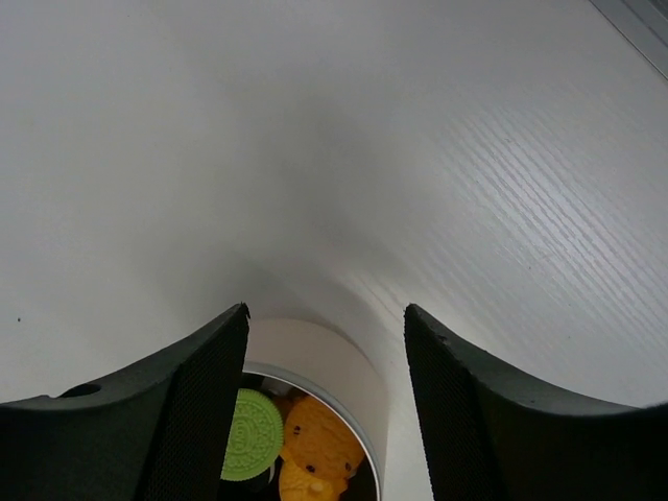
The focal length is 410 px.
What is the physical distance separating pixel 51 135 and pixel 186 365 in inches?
8.46

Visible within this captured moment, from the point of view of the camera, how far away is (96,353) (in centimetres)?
26.6

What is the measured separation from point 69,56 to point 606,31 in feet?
0.865

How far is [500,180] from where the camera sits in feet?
0.634

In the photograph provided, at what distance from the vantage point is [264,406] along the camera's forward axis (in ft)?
0.650

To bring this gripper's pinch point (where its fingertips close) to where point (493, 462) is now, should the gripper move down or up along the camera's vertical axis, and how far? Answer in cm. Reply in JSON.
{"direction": "down", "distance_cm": 1.7}

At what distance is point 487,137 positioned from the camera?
0.622 feet

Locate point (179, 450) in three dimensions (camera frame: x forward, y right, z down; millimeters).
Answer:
(84, -32, 41)

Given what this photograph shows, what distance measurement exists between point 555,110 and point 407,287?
0.107 meters

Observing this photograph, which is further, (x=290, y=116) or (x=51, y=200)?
(x=51, y=200)

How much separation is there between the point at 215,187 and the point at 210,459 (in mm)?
150

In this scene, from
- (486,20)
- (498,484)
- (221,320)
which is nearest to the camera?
(498,484)

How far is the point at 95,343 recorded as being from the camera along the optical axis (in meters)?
0.264

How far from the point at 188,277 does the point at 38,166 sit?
0.112 m

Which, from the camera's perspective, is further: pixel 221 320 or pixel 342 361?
pixel 342 361

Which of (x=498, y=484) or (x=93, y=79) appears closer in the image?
(x=498, y=484)

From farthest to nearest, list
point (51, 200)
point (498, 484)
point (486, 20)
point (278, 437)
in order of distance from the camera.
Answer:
point (51, 200), point (278, 437), point (486, 20), point (498, 484)

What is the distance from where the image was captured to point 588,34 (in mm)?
173

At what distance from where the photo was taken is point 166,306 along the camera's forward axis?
0.246 meters

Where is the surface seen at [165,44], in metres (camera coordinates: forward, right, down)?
(0.208, -0.086, -0.108)

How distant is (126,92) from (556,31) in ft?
0.697

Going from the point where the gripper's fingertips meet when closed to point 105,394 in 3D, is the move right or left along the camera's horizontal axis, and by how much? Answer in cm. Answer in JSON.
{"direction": "left", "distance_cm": 3.7}

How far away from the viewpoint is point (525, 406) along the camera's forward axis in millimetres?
65

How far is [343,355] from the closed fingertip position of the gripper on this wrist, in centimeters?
7.9

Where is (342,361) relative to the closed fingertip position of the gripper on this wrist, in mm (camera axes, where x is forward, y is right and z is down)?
(66, 8, 36)

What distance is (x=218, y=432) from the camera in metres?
0.113

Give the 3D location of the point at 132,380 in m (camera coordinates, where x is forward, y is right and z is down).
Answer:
(0.081, -0.040, 0.025)
